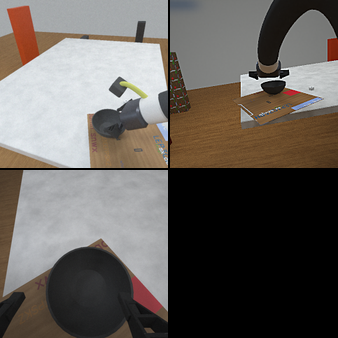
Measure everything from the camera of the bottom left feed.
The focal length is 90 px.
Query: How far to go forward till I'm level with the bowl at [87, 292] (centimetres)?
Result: 5
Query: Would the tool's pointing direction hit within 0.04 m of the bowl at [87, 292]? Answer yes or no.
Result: no
